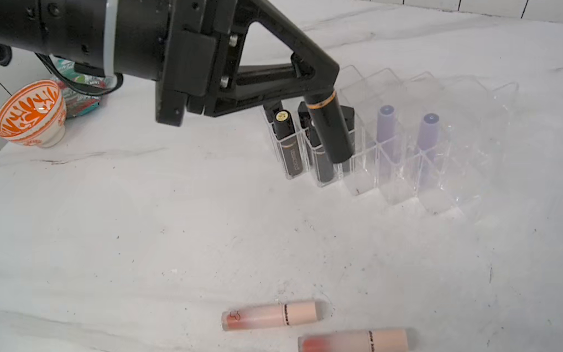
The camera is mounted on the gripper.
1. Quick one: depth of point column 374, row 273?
36.7 cm
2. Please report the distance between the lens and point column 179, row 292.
39.2 cm
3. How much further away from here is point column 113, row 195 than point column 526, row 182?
10.1 cm
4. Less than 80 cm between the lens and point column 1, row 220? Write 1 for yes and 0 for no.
1
